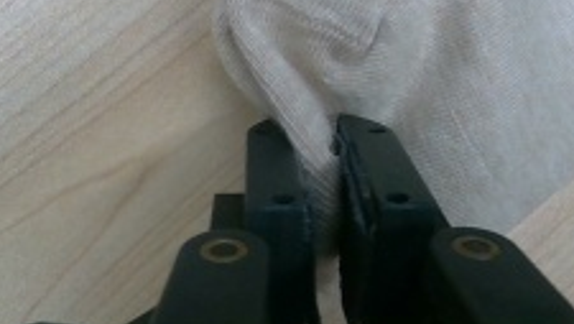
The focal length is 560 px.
Between point column 82, row 103 and point column 460, row 322, the lens is nearest to point column 460, row 322.
The distance from the camera to point column 123, row 141 is 0.104 meters.
Going straight from point column 460, row 322 to point column 98, row 105 covers 0.073 meters.
Point column 202, row 93 is at a depth of 0.106 meters.
